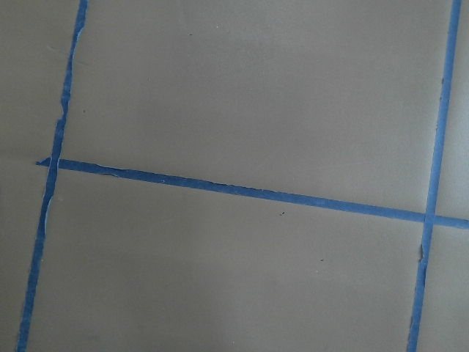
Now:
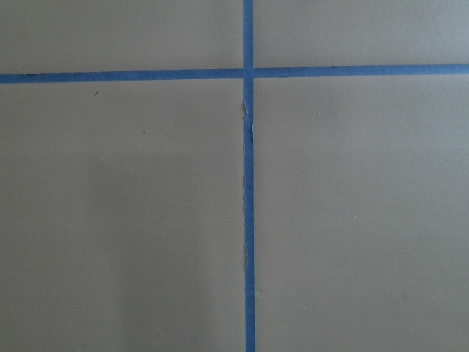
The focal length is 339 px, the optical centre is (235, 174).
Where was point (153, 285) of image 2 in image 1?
out of view
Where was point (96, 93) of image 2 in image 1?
[282, 213]
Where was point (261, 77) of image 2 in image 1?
[440, 225]
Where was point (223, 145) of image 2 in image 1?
[396, 284]
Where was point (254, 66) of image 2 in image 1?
[436, 213]
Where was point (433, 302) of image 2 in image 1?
out of view
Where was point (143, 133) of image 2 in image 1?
[322, 260]
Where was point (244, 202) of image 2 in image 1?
[408, 342]
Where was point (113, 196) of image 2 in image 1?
[282, 319]
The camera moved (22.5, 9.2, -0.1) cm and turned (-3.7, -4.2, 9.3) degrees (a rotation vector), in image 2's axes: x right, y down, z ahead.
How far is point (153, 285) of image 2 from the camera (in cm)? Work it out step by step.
Match in image 1: out of view, so can't triangulate
Depth by eye ≈ 35.8 cm
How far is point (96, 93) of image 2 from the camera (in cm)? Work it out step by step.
Match in image 1: (282, 213)
Lens distortion: small
Without the rotation = (282, 213) rotated by (3.7, 4.2, -9.3) degrees = (311, 181)
Parallax in x = 311 - 96 = 215 px
Pixels from centre = 311 - 235 = 76 px
Depth = (focal length · move right - pixels from centre · move ahead) / parallax = (339 · 22.5 - 76 · (-0.1)) / 215 = (7627.5 - (-7.6)) / 215 = 7635.1 / 215 = 35.5 cm
